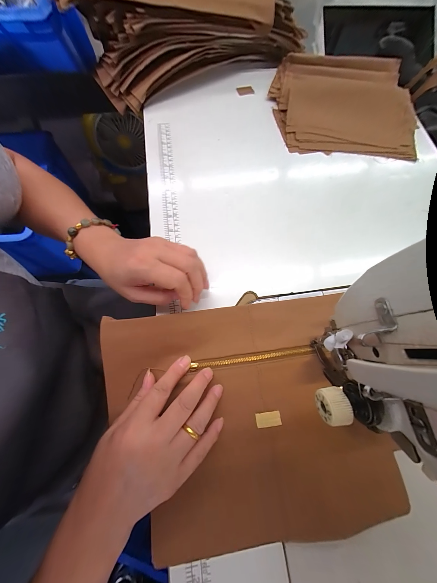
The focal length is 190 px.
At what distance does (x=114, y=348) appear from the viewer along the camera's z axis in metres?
0.218

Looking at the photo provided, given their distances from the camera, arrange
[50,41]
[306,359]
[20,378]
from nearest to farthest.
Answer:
1. [20,378]
2. [306,359]
3. [50,41]

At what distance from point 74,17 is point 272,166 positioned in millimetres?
489

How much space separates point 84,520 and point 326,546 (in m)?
0.226

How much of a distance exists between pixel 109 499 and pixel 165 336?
0.138 metres

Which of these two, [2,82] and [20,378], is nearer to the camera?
[20,378]

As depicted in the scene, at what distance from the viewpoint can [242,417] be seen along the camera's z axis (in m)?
0.220

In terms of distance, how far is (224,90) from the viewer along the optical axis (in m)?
0.380

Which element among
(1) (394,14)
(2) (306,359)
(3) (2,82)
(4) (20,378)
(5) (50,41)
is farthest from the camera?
(1) (394,14)

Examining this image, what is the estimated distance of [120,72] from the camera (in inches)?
13.29

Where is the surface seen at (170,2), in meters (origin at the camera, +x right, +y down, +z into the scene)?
(-0.080, -0.481, 0.323)

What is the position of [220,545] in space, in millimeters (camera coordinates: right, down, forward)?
(2, 247, 189)

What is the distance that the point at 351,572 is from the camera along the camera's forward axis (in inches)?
7.40

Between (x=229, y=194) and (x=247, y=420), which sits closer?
(x=247, y=420)

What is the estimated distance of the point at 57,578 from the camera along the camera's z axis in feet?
0.494

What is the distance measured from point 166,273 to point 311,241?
2.111 ft

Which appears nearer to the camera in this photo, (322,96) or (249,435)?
(249,435)

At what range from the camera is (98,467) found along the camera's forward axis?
0.164 meters

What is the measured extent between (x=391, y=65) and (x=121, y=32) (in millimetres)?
481

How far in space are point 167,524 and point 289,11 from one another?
2.605ft

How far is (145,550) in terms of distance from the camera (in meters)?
0.477

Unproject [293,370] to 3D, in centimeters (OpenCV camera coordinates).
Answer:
(9.2, 9.7, 23.7)

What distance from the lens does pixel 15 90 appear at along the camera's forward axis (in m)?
0.429
